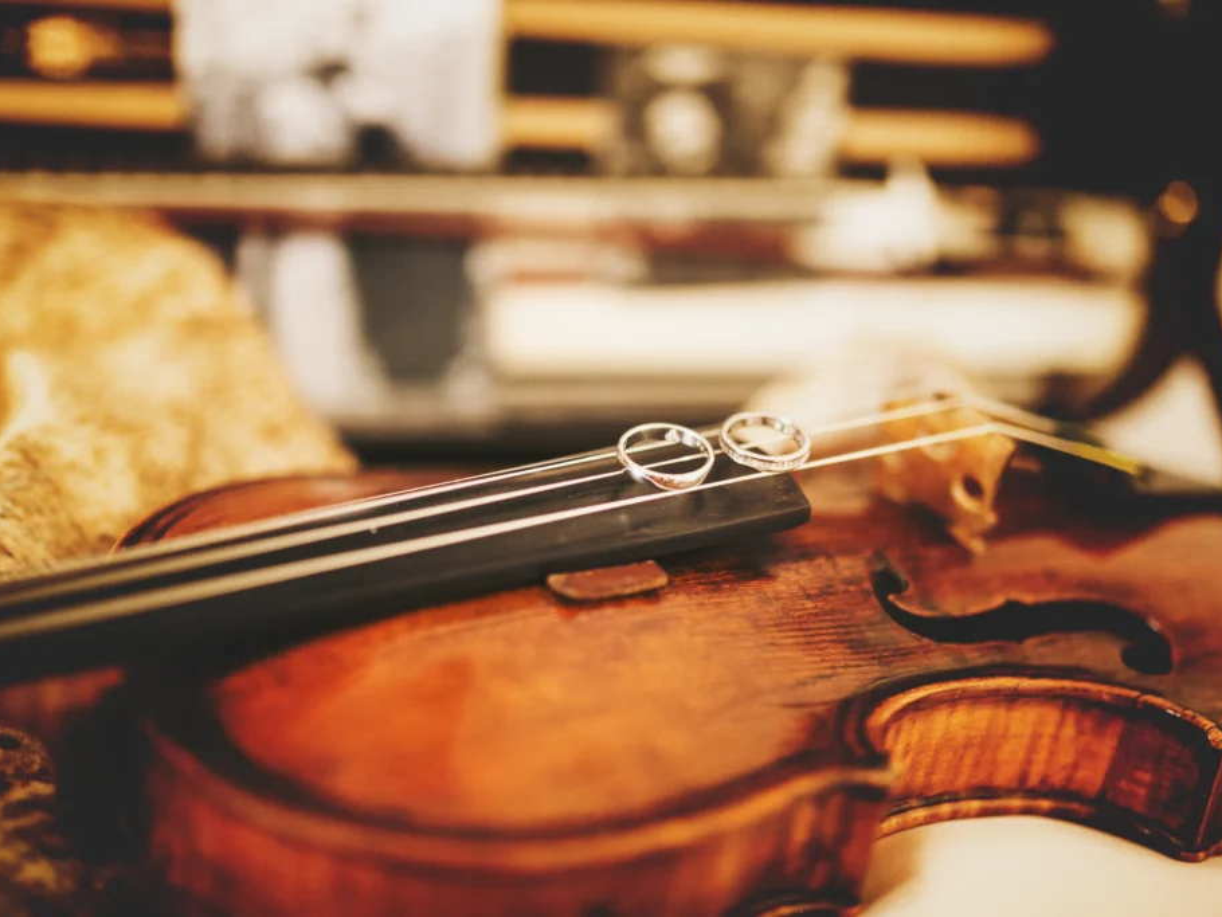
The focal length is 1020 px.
**Question:** Work out how long the silver ring at (672, 439) is. In mm, please.
**Answer:** Looks like 19 millimeters.

**Question:** Could you estimate how far the silver ring at (672, 439) is from the camera in mm?
**Answer:** I'd say 209 millimeters.

**Question:** What is the distance between the camera and the violin f-hole in mm?
**Answer:** It's 205 millimeters away.

